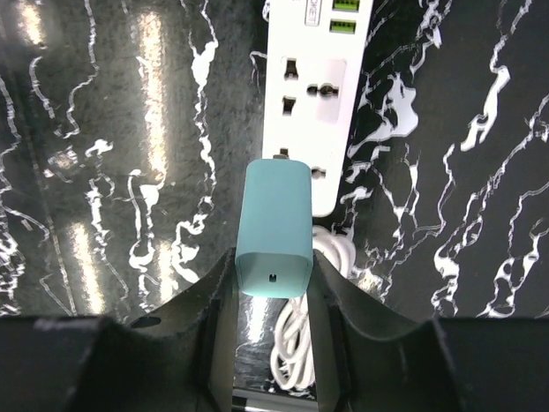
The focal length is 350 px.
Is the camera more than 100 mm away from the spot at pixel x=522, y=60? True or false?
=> True.
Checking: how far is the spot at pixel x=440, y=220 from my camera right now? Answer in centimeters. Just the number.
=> 25.7
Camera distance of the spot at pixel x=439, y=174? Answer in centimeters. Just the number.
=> 23.7
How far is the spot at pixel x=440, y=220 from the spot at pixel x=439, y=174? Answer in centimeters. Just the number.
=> 4.1
